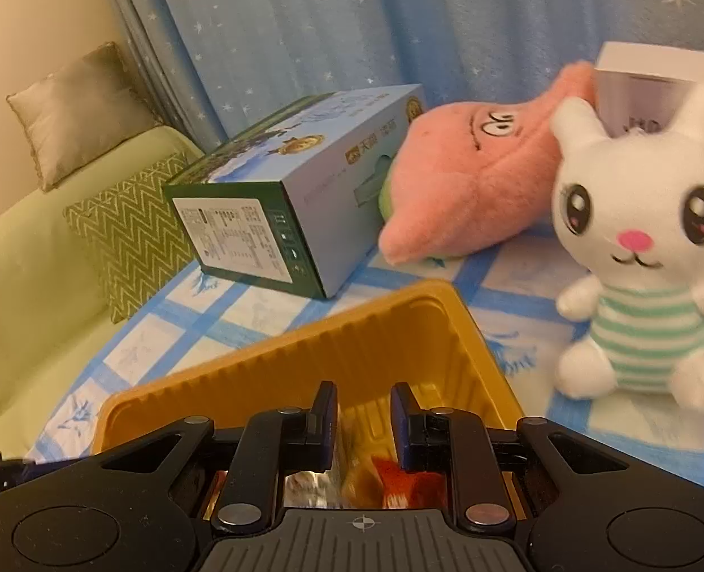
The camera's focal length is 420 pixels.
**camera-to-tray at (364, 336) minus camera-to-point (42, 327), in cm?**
about -76.7 cm

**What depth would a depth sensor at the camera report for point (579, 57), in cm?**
about 42.2 cm

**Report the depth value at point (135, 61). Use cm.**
about 120.4 cm

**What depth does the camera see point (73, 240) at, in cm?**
about 103.0 cm

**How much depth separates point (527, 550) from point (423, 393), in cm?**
about 22.9 cm

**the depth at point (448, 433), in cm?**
about 9.0 cm

